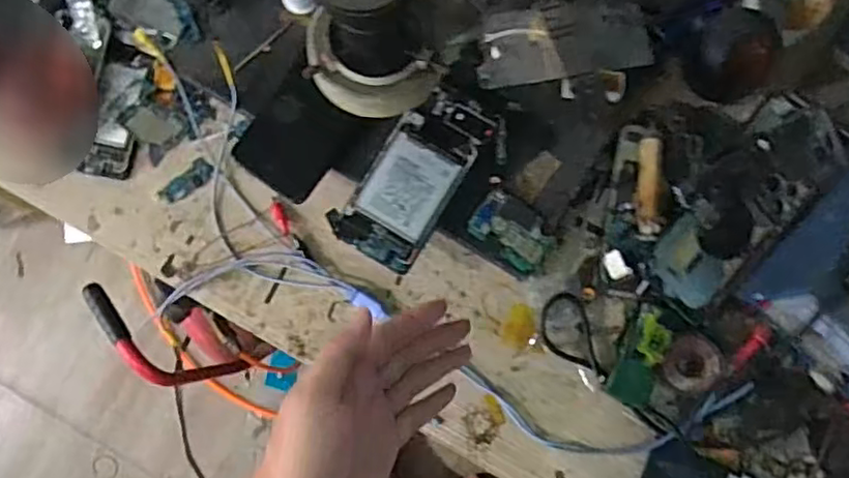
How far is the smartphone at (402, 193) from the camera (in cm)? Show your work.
Edges: (464, 99), (363, 253)
Physical size across the line of sight ≈ 15.6 cm
Size in pixels = √((464 - 363)² + (253 - 99)²) = 184 px
Focal length ≈ 660 px
Depth = focal length · physical size / size in pixels = 660 · 15.6 / 184 = 56.0 cm
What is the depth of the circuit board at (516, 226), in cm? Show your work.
Edges: (478, 205), (545, 256)
Physical size across the line of sight ≈ 7.3 cm
Size in pixels = √((545 - 478)² + (256 - 205)²) = 84 px
Depth = focal length · physical size / size in pixels = 660 · 7.3 / 84 = 57.4 cm
